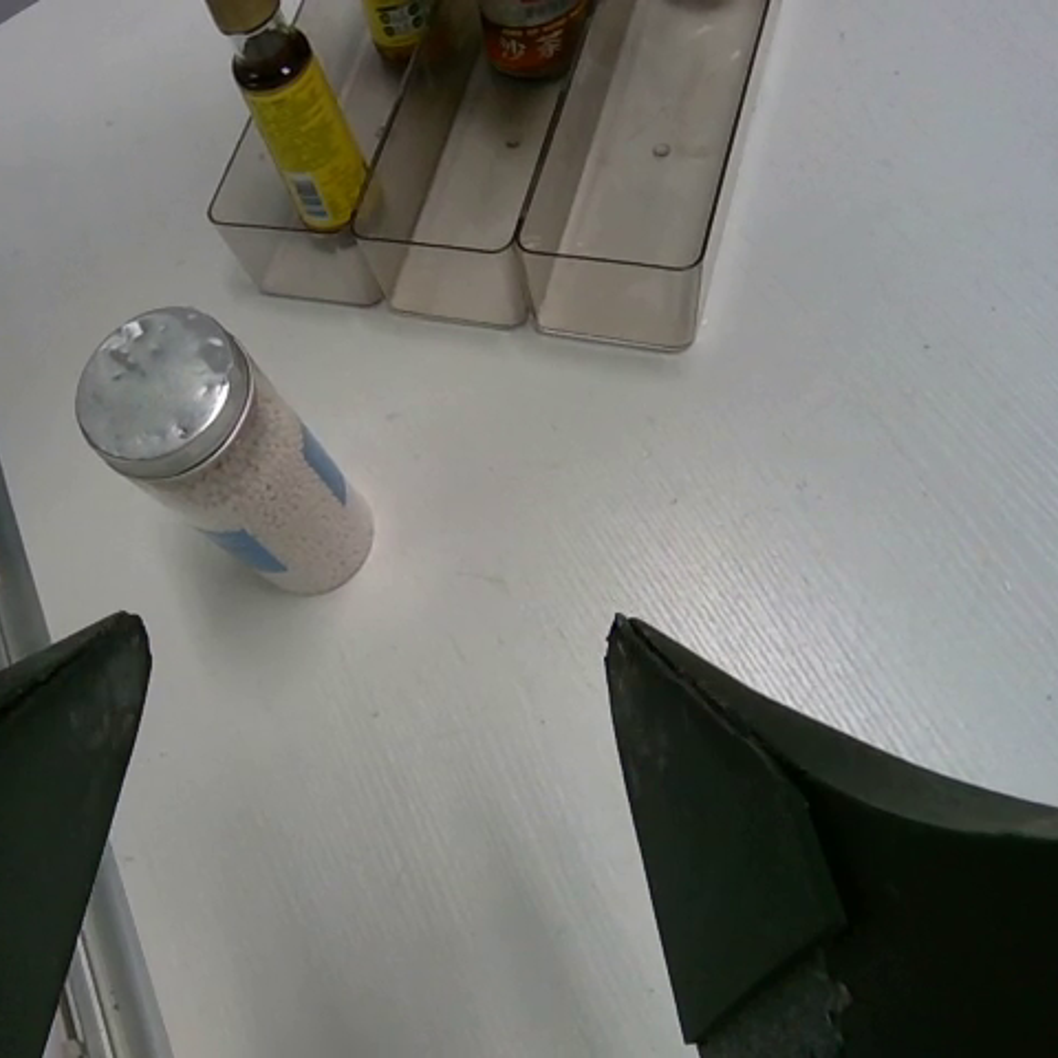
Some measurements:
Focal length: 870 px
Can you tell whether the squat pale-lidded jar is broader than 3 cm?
yes
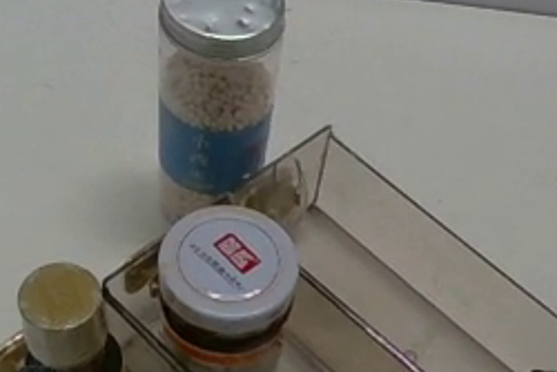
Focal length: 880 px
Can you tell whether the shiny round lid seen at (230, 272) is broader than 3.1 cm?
yes
